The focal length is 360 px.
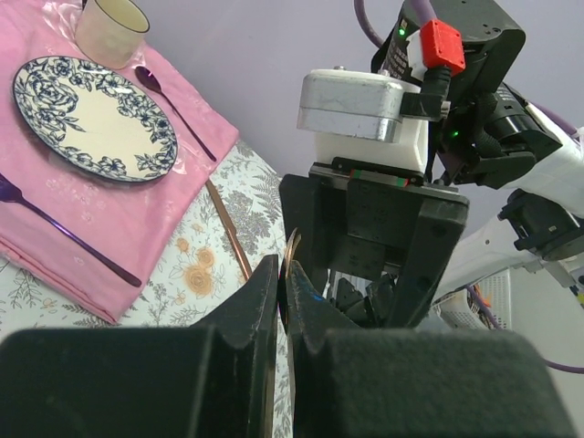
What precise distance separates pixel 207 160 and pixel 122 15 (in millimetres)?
259

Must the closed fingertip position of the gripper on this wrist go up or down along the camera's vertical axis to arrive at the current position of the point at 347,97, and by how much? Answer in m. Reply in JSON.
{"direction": "up", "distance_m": 0.067}

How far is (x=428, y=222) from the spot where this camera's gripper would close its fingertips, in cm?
7.5

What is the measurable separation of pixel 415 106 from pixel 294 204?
81mm

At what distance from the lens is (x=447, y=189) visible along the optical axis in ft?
0.60

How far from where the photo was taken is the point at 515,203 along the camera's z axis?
0.45 meters

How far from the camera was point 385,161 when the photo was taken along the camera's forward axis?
18.2cm

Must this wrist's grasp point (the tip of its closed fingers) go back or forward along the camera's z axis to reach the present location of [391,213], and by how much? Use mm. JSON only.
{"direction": "forward", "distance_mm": 40}

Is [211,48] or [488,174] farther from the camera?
[211,48]

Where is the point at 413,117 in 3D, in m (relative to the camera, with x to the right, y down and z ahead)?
(0.051, -0.042, 0.142)

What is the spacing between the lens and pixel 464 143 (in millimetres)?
254

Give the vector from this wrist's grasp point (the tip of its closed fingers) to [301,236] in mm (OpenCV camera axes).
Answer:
(11, -10, 52)

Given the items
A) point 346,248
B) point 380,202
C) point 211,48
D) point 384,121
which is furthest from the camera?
point 211,48

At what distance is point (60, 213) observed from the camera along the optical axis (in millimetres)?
399

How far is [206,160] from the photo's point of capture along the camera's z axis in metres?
0.64

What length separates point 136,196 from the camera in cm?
48.5

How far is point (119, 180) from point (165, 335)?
0.47 metres

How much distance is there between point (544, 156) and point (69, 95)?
0.56 metres

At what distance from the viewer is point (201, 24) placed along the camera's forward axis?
68.7cm

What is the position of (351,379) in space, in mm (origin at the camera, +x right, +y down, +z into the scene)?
(7, 17, 38)

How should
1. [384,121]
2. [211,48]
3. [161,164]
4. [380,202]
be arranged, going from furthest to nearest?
[211,48] > [161,164] > [380,202] > [384,121]

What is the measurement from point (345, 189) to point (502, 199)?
71.1 centimetres

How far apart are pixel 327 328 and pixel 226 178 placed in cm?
59.9

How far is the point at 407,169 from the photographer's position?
180mm

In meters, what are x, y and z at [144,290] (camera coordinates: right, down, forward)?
(-0.168, 0.082, 0.426)

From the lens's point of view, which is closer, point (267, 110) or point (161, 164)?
point (161, 164)

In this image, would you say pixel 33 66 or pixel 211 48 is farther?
pixel 211 48
